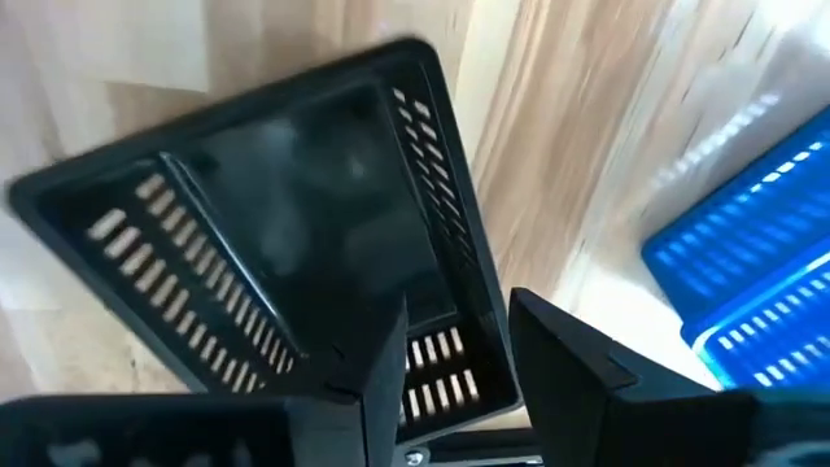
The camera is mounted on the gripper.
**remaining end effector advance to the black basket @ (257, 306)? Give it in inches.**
2.9 in

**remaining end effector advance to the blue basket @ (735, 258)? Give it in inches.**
2.5 in

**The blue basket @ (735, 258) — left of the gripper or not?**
No

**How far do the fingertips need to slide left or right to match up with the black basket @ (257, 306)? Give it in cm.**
Left: 8.6 cm

